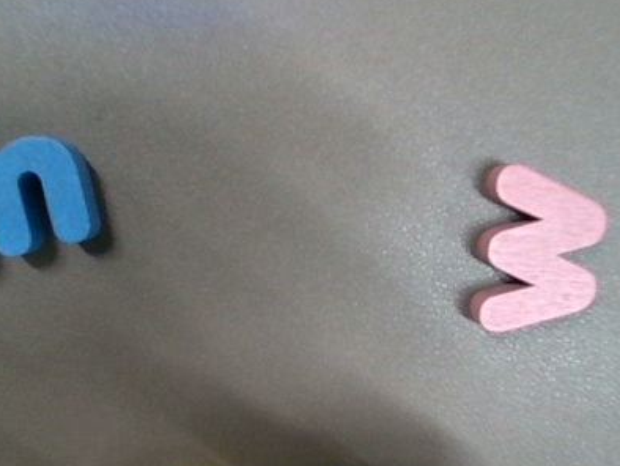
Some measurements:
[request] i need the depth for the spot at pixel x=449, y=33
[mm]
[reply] 136 mm
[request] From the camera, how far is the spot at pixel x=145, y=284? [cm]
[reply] 13.7 cm
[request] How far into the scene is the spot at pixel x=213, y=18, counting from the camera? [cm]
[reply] 13.4 cm
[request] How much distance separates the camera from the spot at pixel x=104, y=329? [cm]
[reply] 13.7 cm
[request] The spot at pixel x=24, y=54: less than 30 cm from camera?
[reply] yes
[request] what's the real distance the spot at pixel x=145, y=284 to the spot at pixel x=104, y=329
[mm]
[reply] 15 mm
